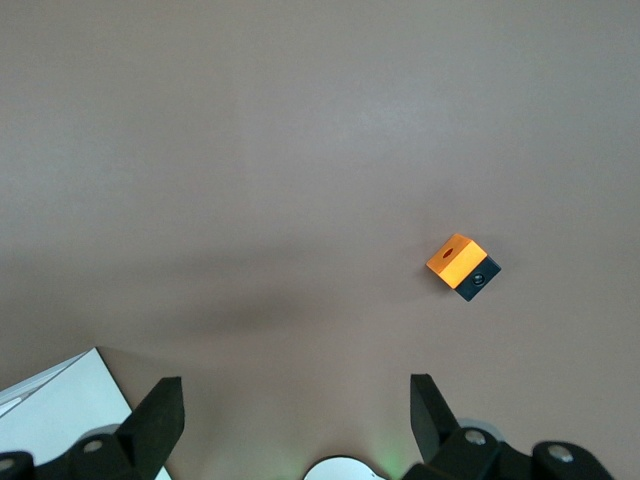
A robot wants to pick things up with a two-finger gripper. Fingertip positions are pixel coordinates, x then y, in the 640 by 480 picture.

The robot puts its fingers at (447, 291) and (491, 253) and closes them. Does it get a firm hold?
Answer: Yes

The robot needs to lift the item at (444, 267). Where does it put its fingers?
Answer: [[445, 288], [481, 244]]

